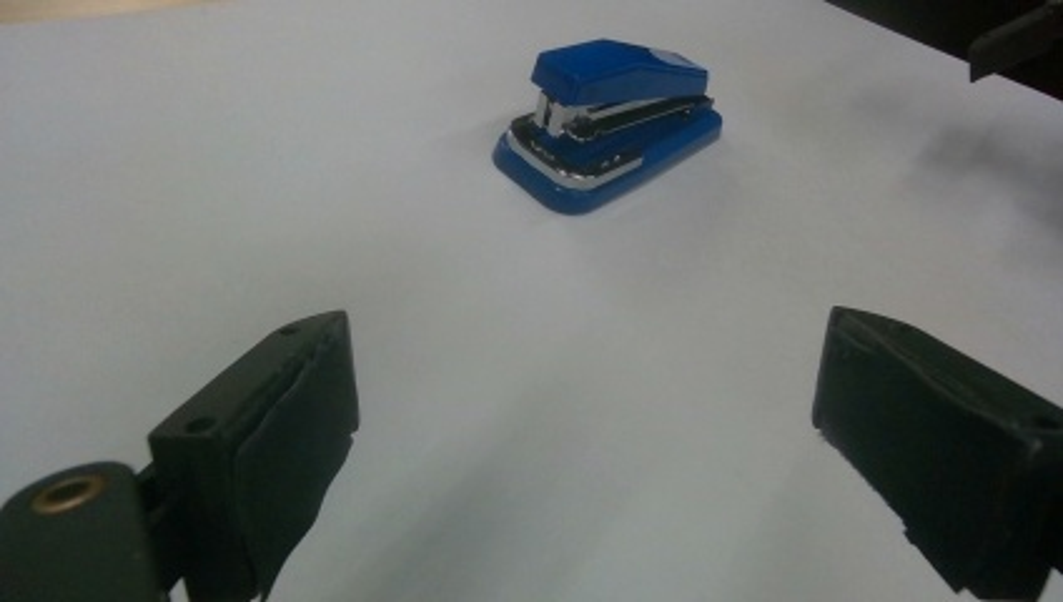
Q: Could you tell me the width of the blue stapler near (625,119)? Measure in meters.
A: Probably around 0.069 m.
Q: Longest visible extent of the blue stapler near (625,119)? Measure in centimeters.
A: It's about 10.7 cm long.
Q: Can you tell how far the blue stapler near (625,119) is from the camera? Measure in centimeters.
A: Maybe 25.3 cm.
